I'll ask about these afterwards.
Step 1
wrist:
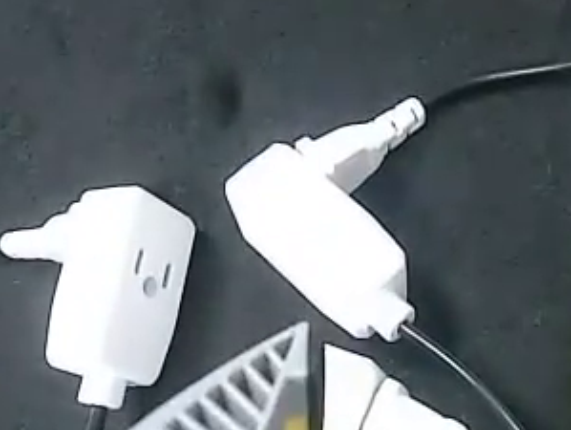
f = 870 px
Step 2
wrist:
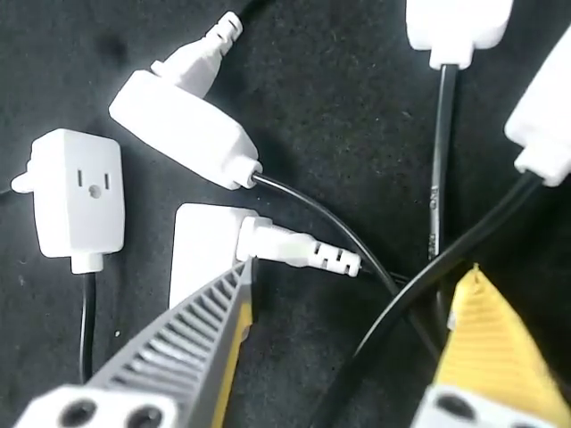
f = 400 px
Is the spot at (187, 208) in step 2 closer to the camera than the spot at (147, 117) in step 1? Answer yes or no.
yes

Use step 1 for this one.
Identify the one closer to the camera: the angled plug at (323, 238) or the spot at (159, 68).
the angled plug at (323, 238)

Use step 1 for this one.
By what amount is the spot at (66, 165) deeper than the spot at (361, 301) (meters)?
roughly 0.070 metres

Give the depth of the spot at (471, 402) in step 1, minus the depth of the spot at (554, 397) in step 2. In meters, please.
0.133 metres

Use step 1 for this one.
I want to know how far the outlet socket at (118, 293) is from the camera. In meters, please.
roughly 0.225 metres

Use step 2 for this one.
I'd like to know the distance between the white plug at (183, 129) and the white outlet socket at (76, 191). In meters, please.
roughly 0.052 metres

